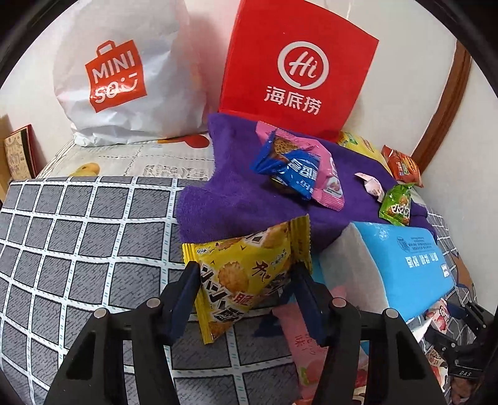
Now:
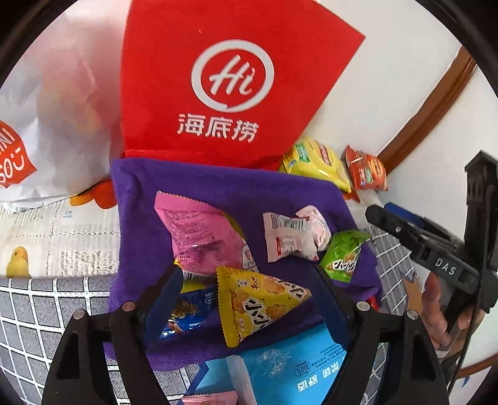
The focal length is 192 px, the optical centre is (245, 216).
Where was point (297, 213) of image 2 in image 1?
[356, 174]
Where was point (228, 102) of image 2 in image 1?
[300, 81]
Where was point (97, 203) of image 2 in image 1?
[187, 144]
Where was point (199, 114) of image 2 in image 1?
[281, 88]
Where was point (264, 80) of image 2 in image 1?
[322, 69]
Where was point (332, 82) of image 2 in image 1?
[364, 73]
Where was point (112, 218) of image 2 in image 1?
[204, 152]
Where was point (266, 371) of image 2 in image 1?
[375, 233]
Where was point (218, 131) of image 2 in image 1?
[293, 103]
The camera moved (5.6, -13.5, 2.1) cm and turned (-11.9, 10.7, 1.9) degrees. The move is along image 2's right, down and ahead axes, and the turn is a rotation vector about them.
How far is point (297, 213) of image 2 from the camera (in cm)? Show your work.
Match in image 1: (356, 174)
Lens distortion: too large to triangulate
Estimated depth ≈ 27.7 cm
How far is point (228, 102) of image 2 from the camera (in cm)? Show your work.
Match in image 1: (300, 81)
Lens distortion: too large to triangulate
Estimated depth ≈ 17.8 cm
